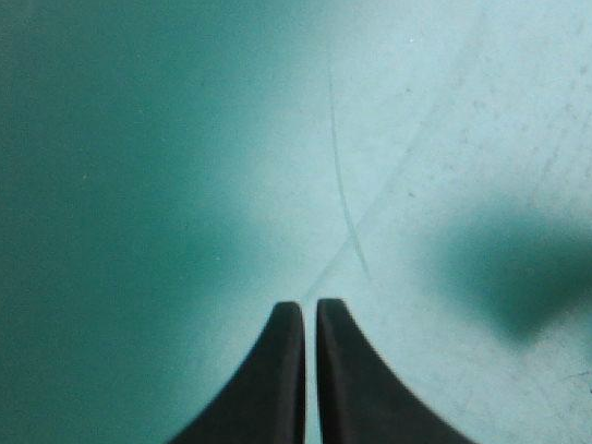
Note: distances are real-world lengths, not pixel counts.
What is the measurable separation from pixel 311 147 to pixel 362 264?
0.062 meters

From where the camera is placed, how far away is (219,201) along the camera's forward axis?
24.7cm

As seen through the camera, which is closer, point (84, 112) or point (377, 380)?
point (377, 380)

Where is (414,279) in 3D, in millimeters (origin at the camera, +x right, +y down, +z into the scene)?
(59, 29, 267)

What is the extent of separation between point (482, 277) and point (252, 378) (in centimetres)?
21.4

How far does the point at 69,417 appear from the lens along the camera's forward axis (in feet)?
0.787

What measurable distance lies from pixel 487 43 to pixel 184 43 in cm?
15.0

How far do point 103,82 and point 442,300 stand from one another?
189 millimetres

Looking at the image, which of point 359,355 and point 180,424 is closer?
point 359,355

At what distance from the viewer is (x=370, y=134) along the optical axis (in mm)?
259

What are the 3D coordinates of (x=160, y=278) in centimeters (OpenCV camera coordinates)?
(-6.0, 2.5, 24.4)

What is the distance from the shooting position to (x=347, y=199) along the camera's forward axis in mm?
259

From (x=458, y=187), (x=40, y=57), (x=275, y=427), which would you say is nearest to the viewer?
(x=275, y=427)

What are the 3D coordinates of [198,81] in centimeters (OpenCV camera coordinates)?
(-4.4, -6.4, 24.3)

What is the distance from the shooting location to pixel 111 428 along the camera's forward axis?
243 mm

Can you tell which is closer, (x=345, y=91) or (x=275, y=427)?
(x=275, y=427)

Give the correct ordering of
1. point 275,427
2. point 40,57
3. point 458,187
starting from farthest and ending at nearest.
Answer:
point 458,187, point 40,57, point 275,427

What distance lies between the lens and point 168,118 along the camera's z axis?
0.792ft

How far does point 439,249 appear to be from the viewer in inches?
10.59

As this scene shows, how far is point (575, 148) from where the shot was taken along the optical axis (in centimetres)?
28.1

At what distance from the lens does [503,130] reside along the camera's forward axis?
272 mm

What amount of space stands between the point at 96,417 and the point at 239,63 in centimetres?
16.9

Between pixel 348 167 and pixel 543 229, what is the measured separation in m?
0.109
